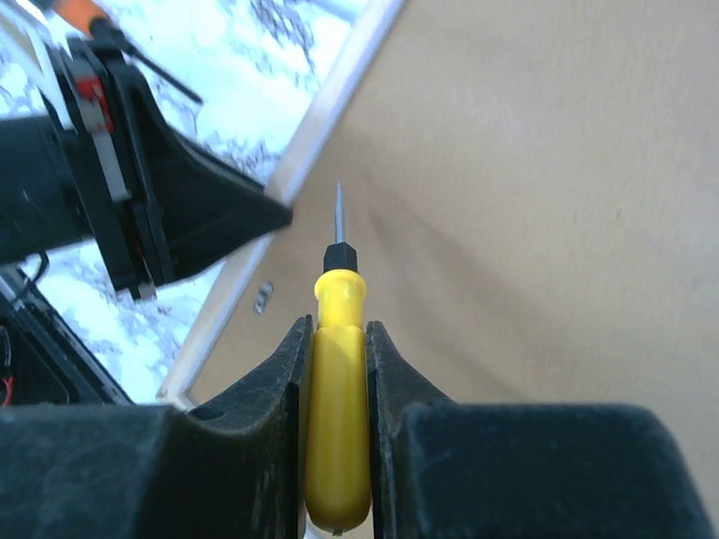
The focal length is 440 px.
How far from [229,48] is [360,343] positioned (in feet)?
0.928

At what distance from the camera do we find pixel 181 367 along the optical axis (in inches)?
11.97

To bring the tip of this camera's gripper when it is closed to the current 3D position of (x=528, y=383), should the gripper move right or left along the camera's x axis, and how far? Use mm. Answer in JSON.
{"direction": "right", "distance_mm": 86}

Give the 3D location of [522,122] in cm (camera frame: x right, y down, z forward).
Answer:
(7.6, -7.1, 20.9)

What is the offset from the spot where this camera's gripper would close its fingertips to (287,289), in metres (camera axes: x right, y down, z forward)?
(-0.041, -0.009, 0.120)

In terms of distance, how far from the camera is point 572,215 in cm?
20.1

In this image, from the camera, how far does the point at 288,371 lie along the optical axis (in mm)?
99

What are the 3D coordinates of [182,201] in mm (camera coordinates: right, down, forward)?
(-84, -33, 204)

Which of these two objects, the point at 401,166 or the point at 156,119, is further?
the point at 401,166

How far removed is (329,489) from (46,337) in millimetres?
399

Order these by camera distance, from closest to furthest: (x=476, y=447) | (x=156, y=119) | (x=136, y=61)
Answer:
(x=476, y=447) → (x=156, y=119) → (x=136, y=61)

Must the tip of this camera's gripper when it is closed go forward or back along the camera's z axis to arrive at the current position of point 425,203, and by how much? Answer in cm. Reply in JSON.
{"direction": "forward", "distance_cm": 8.1}

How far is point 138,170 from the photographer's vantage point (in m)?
0.178

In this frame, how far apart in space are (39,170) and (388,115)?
0.527 feet

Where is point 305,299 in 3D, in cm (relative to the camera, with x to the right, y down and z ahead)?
(-3.5, 1.6, 26.5)

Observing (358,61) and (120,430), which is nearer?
(120,430)

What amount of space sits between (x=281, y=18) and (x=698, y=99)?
0.254m

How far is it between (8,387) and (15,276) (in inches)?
3.95

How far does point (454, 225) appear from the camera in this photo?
0.225 m

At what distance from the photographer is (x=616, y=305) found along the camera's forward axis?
0.641 ft

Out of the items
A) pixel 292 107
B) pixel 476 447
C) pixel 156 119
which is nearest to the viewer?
pixel 476 447

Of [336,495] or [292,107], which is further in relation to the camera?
[292,107]

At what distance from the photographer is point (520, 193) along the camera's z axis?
0.210 m

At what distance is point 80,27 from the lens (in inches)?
13.88

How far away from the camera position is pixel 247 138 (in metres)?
0.310

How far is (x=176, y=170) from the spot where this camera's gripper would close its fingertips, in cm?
10.9

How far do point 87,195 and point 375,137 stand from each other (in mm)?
142
